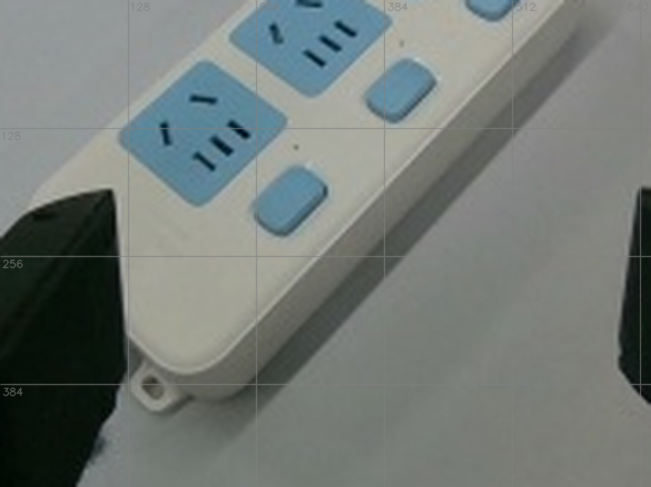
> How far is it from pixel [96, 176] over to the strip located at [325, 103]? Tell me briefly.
Close to 2.5 inches.
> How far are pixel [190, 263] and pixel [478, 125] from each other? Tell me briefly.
About 3.4 inches, straight-line.
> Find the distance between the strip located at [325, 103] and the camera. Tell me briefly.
8.2 inches.
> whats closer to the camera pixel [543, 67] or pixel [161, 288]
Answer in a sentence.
Pixel [161, 288] is nearer.
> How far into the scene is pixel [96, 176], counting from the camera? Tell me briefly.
Approximately 8.1 inches.
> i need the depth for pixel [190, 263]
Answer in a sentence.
It's roughly 7.6 inches from the lens.
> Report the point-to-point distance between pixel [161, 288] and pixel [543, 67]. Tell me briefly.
Approximately 5.1 inches.
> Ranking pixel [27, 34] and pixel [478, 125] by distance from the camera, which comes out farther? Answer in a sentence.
It's pixel [27, 34].
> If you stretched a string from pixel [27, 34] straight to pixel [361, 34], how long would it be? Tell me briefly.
Best guess: 5.0 inches.
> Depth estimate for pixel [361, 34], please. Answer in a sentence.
It's about 8.5 inches away.
